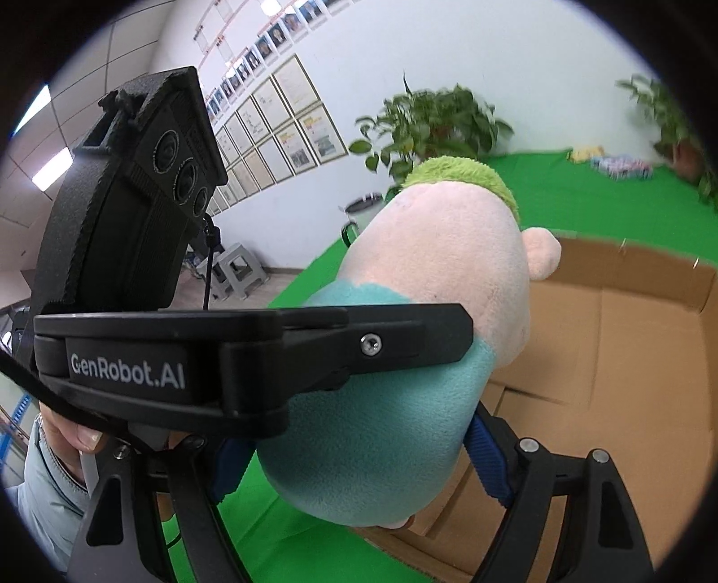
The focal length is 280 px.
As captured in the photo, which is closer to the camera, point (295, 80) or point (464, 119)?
point (464, 119)

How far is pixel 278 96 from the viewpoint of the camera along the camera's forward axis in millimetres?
1269

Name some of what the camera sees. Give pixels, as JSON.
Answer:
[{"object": "box", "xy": [628, 323]}]

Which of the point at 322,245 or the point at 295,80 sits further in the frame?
the point at 322,245

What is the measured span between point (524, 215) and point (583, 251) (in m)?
0.25

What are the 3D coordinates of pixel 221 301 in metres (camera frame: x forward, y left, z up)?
(2.850, 1.566, 0.103)

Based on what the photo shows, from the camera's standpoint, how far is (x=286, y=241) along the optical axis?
7.691ft

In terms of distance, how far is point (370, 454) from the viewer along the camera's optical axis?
0.09m

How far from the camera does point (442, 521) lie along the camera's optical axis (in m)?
0.17

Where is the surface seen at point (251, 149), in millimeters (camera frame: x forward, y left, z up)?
(1764, 852, 1245)

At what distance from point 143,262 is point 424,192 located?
11.3cm

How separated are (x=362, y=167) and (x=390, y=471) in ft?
5.00

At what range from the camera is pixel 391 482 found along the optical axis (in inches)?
3.32

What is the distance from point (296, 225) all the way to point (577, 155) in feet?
6.37

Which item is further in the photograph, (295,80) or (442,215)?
(295,80)

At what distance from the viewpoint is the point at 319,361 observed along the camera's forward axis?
0.207ft

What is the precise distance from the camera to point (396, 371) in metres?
0.09

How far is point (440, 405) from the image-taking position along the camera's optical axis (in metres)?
0.09
